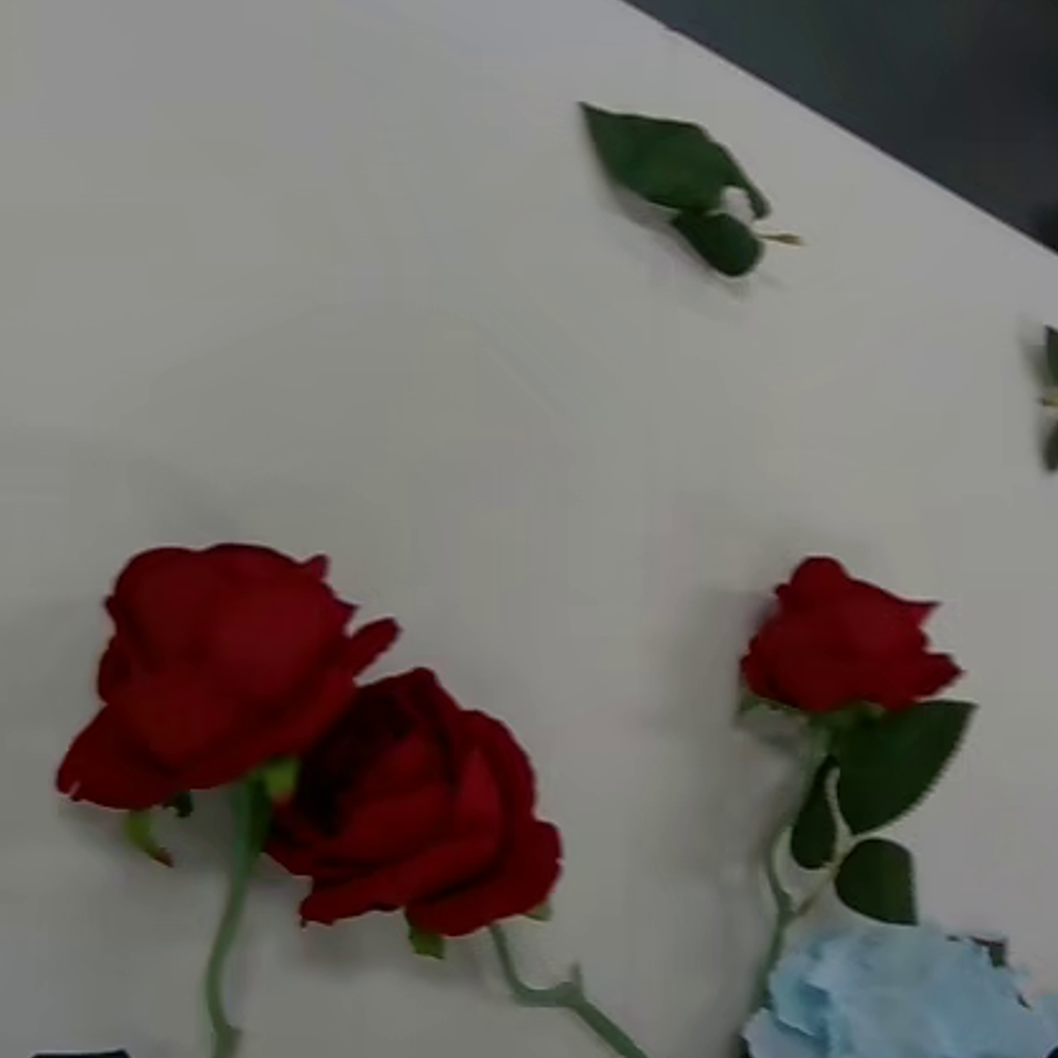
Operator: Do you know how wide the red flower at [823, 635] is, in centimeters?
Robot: 5.3 cm
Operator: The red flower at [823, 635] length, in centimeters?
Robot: 7.5 cm
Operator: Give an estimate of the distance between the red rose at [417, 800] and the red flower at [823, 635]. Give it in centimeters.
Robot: 19.4 cm
